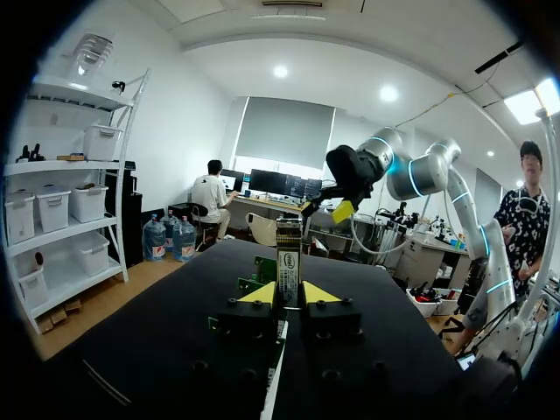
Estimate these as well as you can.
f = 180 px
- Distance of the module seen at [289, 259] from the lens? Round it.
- ~0.1 m
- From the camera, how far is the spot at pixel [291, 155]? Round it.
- ~3.0 m
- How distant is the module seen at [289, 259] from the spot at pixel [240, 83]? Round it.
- ~3.3 m
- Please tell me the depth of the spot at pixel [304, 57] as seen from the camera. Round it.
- ~1.5 m
